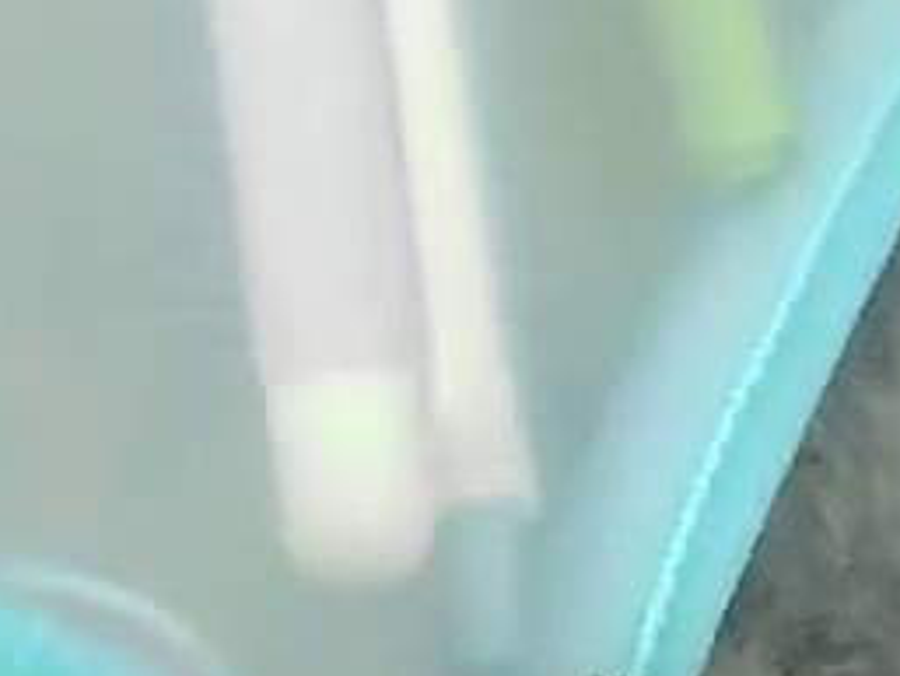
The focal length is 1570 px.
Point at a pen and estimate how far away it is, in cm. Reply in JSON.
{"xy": [309, 124], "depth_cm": 15.7}
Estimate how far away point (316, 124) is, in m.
0.16
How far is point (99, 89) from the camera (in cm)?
15.2
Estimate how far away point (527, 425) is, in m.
0.16
